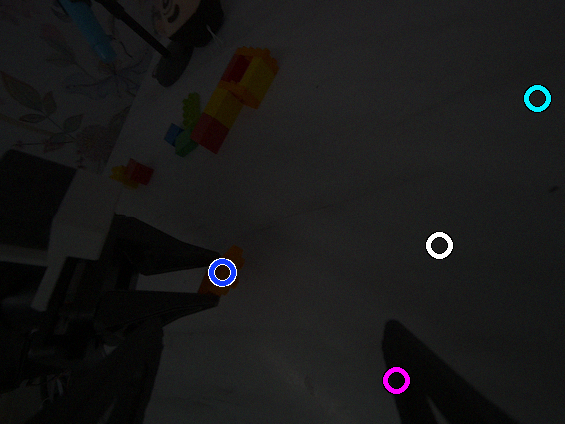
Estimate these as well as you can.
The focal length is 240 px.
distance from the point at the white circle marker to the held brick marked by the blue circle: 15 cm
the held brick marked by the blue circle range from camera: 17 cm
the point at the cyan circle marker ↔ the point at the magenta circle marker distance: 19 cm
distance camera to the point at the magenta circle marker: 9 cm
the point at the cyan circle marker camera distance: 16 cm
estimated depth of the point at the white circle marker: 17 cm
